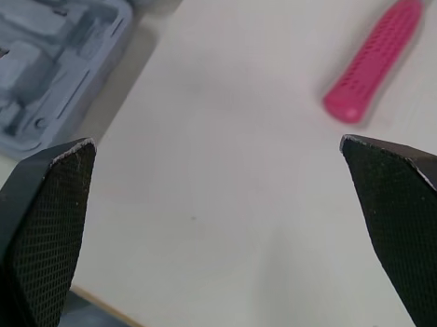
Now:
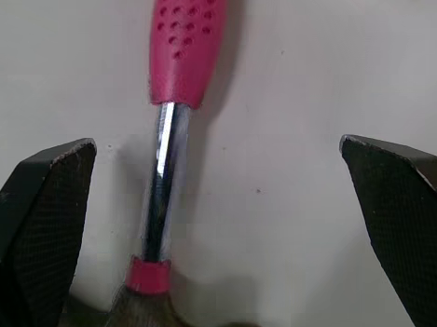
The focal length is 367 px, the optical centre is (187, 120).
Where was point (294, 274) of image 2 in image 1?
[384, 113]
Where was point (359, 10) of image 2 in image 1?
[375, 4]
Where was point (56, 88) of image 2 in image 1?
[243, 54]
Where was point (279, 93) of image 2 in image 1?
[349, 42]
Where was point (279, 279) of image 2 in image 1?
[377, 116]
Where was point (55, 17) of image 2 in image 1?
[234, 27]
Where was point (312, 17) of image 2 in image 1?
[354, 10]
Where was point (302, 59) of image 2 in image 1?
[355, 27]
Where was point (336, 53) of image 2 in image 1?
[371, 22]
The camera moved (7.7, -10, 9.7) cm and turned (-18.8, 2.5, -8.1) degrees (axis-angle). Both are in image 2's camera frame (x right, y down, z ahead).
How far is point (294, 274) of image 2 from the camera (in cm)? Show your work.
Same point in image 1: (384, 113)
Lens distortion: small
Corrected for the turn = (384, 113) rotated by (18.8, -2.5, 8.1) degrees = (380, 18)
Parallax in y = 18 - 274 = -256 px
Pixels from centre = 18 - 120 = -102 px
Depth = (focal length × move down - pixels from centre × move ahead) / parallax = (367 × (-10) - (-102) × 9.7) / (-256) = (-3670 - (-989.4)) / (-256) = -2680.6 / (-256) = 10.5 cm
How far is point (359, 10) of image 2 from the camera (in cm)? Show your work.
Same point in image 1: (375, 4)
Lens distortion: small
Corrected for the turn = (375, 4) rotated by (18.8, -2.5, 8.1) degrees = (410, -111)
Parallax in y = -111 - 10 = -121 px
Pixels from centre = -111 - 120 = -231 px
Depth = (focal length × move down - pixels from centre × move ahead) / parallax = (367 × (-10) - (-231) × 9.7) / (-121) = (-3670 - (-2240.7)) / (-121) = -1429.3 / (-121) = 11.8 cm
